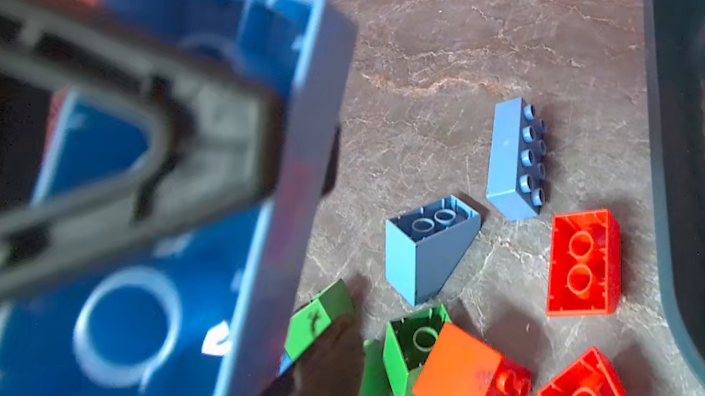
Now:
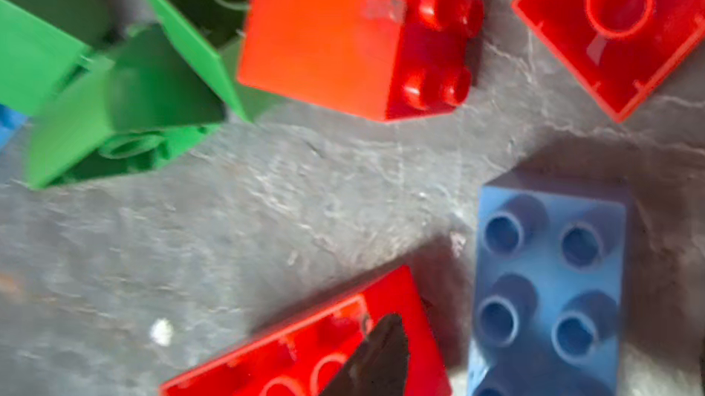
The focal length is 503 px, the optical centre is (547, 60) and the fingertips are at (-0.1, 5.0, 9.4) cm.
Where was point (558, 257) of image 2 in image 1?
out of view
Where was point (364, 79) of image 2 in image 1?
out of view
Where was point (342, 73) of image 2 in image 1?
out of view
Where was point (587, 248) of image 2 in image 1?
out of view
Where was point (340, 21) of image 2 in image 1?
[463, 376]
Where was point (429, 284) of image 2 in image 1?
out of view
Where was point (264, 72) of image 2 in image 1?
[423, 390]
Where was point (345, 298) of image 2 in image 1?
out of view
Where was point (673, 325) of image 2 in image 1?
out of view
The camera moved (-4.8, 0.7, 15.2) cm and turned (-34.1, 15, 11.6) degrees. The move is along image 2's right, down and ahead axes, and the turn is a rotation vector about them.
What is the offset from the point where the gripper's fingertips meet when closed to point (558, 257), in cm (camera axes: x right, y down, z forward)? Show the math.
Same point in image 1: out of view, so can't triangulate
Depth ≈ 10.2 cm
Right of the camera ≈ 0.2 cm
Down from the camera ≈ 3.8 cm
Offset = (right, down, depth) − fingertips = (0.2, 3.8, 10.2) − (-0.1, 5.0, 9.4) = (0.3, -1.2, 0.8) cm
Between the fingers? maybe
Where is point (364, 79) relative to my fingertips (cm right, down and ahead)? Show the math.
Same point in image 1: out of view, so can't triangulate
Depth ≈ 10.2 cm
Right of the camera = (x − centre x) × depth / focal length = (364 − 547) × 10.2 / 503 = -3.7 cm
Down from the camera = (y − centre y) × depth / focal length = (79 − 60) × 10.2 / 503 = 0.4 cm
Offset = (right, down, depth) − fingertips = (-3.7, 0.4, 10.2) − (-0.1, 5.0, 9.4) = (-3.6, -4.6, 0.8) cm
Between the fingers? no
